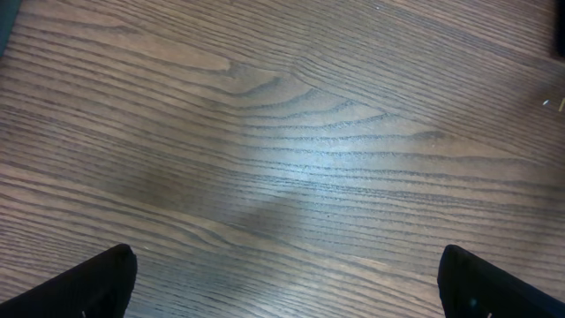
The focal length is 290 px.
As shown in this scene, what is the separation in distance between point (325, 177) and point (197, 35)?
0.490 feet

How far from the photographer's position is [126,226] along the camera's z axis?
0.210 m

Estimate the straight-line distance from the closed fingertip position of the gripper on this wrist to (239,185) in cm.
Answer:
13.1

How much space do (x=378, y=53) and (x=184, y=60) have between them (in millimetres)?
157

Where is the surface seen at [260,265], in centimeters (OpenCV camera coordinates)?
(-1.8, 8.1, 22.1)

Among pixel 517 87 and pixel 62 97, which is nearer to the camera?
pixel 62 97

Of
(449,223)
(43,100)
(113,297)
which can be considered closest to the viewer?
(113,297)

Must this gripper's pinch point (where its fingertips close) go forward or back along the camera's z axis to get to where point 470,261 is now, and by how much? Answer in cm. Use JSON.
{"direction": "back", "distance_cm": 1.8}

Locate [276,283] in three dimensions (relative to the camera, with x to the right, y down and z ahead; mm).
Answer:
(-5, 96, 222)

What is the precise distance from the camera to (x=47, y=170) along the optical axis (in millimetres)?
205

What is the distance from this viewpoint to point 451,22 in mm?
249

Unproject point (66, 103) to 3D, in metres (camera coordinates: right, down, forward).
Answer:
(-0.160, -0.041, 0.209)

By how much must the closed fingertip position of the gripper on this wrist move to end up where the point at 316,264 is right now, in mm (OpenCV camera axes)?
(27, 49, 131)

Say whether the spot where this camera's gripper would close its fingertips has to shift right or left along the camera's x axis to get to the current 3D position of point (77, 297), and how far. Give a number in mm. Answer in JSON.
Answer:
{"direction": "left", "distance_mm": 49}

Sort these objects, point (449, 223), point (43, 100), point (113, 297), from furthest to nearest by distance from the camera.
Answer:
point (449, 223) > point (43, 100) > point (113, 297)

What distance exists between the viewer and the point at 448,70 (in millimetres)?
246

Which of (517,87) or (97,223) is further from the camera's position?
(517,87)

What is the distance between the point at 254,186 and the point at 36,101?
17.1 cm

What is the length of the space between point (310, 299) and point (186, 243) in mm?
105

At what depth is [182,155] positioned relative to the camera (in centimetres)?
21.7

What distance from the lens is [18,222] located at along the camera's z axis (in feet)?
0.662

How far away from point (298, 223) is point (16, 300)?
7.12 inches

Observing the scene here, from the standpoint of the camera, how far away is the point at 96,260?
0.257ft

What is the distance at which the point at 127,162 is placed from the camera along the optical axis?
0.697ft

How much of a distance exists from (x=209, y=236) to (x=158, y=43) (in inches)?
5.99

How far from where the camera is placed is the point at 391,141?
0.238 metres
